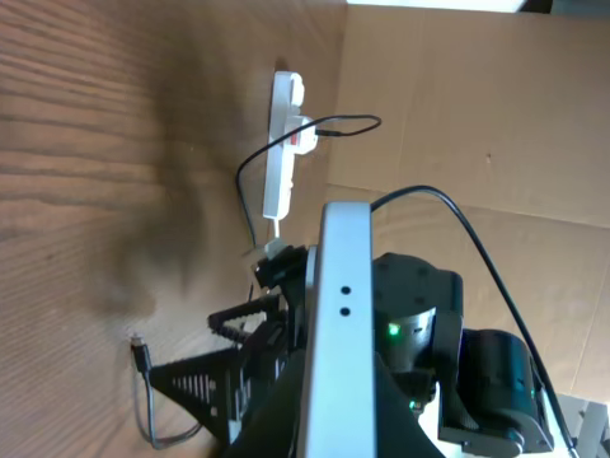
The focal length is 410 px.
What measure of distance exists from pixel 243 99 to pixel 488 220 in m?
0.666

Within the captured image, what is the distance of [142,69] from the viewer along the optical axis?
12.05 inches

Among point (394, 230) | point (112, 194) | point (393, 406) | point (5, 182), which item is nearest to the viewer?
point (393, 406)

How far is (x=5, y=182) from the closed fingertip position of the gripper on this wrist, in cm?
21.0

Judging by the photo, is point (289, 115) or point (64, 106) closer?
point (64, 106)

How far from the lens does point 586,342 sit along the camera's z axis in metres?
0.904

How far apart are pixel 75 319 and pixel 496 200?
0.857 meters

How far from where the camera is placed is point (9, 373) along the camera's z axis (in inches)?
9.58

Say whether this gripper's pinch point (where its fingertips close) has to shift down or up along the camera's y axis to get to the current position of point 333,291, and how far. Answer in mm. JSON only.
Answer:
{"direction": "up", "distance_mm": 20}

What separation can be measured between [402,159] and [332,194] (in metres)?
0.189

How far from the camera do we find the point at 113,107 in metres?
0.284

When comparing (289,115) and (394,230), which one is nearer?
(289,115)

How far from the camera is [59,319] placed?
0.272m

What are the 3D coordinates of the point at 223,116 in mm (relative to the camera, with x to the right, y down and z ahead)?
(-85, -118, 440)

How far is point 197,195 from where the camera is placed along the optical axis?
416 mm

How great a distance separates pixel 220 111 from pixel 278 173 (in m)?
0.168

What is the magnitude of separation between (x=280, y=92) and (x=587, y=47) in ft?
2.180

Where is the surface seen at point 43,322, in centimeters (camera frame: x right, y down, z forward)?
(-15.9, 5.7, 26.1)

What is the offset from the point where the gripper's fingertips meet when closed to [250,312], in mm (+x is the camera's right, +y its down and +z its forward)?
(-55, 43, 292)

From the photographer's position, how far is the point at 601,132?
807 mm

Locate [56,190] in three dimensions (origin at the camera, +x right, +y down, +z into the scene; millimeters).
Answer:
(-147, -23, 252)

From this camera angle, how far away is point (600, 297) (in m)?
0.875

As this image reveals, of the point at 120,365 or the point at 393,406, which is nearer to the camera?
the point at 393,406

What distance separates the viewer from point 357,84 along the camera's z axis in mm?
946

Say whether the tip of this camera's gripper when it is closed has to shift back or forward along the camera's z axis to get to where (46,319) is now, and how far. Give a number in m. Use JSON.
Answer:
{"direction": "forward", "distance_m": 0.166}

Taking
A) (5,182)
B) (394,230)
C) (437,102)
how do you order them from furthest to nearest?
(394,230)
(437,102)
(5,182)

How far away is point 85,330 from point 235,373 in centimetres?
11.2
